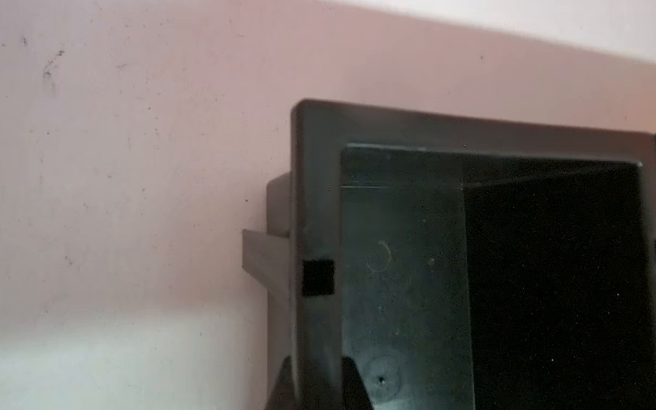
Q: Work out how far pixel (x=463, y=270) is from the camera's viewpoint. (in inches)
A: 7.3
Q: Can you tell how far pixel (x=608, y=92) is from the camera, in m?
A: 0.229
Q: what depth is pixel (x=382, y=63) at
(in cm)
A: 17.0
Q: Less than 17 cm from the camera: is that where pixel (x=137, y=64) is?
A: yes
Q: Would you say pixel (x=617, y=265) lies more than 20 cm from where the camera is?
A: no
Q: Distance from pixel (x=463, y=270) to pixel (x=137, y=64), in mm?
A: 168
